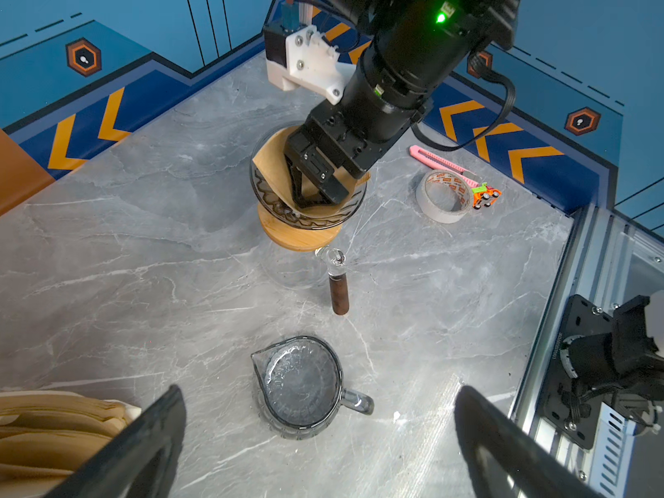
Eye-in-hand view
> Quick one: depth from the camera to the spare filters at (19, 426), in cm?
approx. 23.2 centimeters
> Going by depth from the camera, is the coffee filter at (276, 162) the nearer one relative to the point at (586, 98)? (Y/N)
Y
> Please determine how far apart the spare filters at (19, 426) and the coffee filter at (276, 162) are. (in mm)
approx. 311 millimeters
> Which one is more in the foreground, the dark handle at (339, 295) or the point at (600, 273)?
the dark handle at (339, 295)
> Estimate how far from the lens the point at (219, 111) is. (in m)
approx. 0.519 meters
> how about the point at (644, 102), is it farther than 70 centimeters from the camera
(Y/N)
N
